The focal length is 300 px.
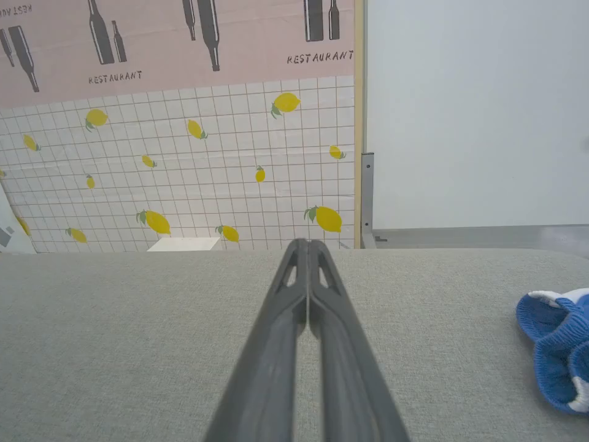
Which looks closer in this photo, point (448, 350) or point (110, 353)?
point (448, 350)

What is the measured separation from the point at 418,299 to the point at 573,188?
99.2 cm

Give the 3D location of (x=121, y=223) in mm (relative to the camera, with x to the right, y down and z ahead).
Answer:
(-603, 10, 1057)

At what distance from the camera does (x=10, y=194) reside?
3.507 feet

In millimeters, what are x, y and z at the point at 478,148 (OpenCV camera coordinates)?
(572, -224, 927)

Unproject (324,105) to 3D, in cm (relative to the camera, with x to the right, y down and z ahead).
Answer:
(8.2, -30.8, 80.8)

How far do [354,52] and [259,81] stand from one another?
0.256 metres

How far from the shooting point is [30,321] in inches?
13.42

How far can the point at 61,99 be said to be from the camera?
89.8 cm

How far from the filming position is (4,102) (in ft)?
3.033

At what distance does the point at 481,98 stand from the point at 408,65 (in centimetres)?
23.6

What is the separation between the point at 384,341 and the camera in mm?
274

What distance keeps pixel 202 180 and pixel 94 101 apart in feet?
1.272

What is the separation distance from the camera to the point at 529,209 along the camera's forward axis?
3.223 feet

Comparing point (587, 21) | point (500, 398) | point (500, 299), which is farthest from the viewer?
point (587, 21)

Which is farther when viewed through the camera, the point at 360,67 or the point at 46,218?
the point at 46,218

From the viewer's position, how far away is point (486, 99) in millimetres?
869

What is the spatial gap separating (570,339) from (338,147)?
705mm

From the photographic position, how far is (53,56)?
2.783ft

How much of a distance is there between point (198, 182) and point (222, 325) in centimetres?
71.6

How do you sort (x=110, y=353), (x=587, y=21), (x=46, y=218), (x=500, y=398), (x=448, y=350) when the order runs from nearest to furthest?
(x=500, y=398), (x=448, y=350), (x=110, y=353), (x=587, y=21), (x=46, y=218)

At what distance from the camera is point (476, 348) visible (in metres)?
0.256

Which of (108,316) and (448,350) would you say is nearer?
(448,350)
